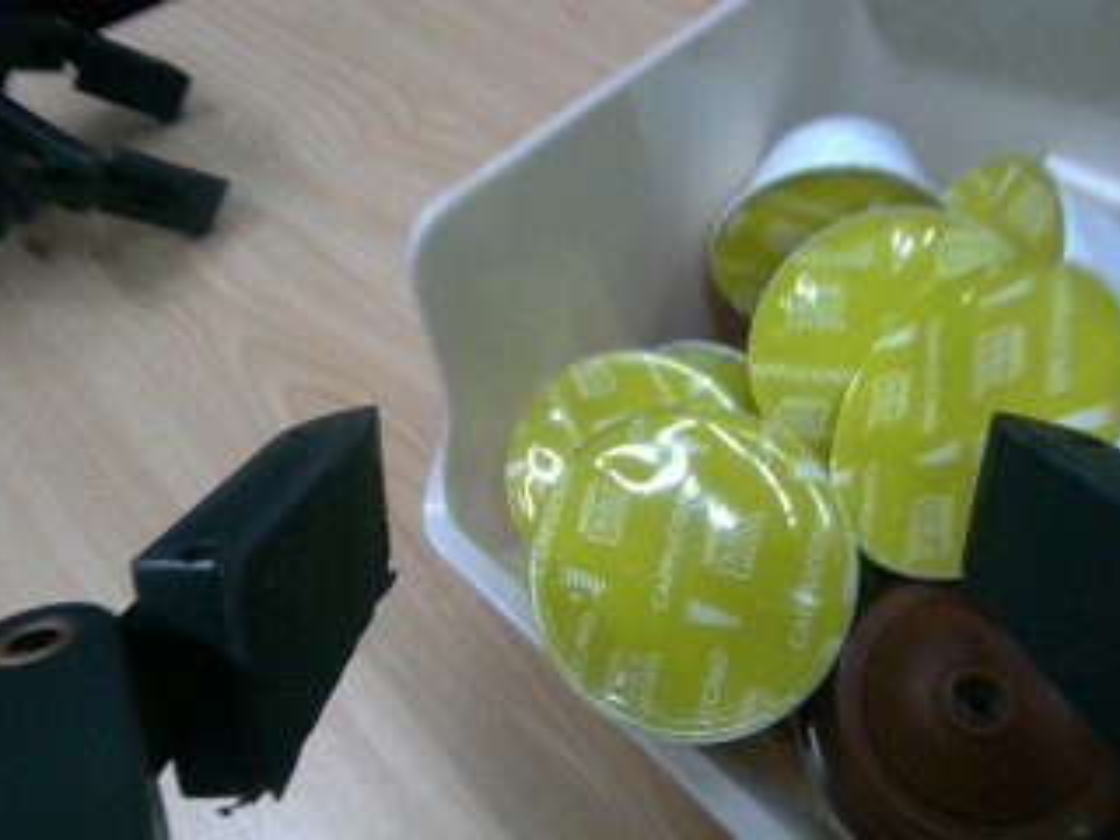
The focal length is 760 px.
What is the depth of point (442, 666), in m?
0.192
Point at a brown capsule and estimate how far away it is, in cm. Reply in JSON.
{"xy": [957, 719], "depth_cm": 10.2}
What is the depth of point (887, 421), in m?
0.125
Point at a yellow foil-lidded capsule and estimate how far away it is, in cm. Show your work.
Position in the image: (694, 568)
Edges: (693, 407), (693, 743)
Size in the image = 743 − 407 = 336 px
Real size ≈ 5.3 cm
Depth = focal length × real size ÷ size in the image = 760 × 5.3 ÷ 336 = 12.0 cm
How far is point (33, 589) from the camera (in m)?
0.211
